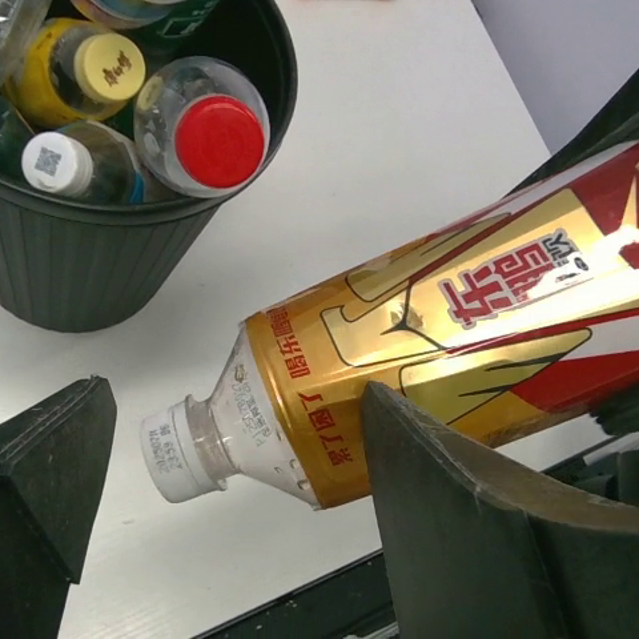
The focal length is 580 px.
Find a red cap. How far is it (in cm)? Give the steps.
Position in the image: (218, 136)
Edges: (220, 96), (220, 188)
Size in pixels = 188 - 96 = 92 px
True size ≈ 3.1 cm
Distance from the camera = focal length · true size / size in pixels = 580 · 3.1 / 92 = 19.5 cm
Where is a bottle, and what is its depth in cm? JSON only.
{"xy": [603, 276], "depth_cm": 14.7}
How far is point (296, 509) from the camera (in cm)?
54.6
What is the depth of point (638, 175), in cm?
15.6
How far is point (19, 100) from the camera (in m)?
0.339
